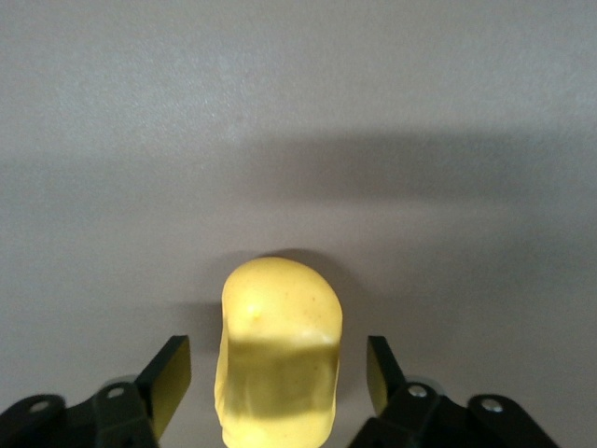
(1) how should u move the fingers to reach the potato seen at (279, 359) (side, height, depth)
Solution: right by 0.2 cm, up by 1.6 cm and back by 3.0 cm
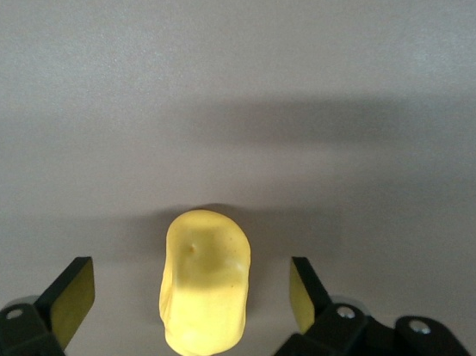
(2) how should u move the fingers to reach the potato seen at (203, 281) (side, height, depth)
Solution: right by 0.5 cm, down by 1.0 cm and forward by 1.7 cm
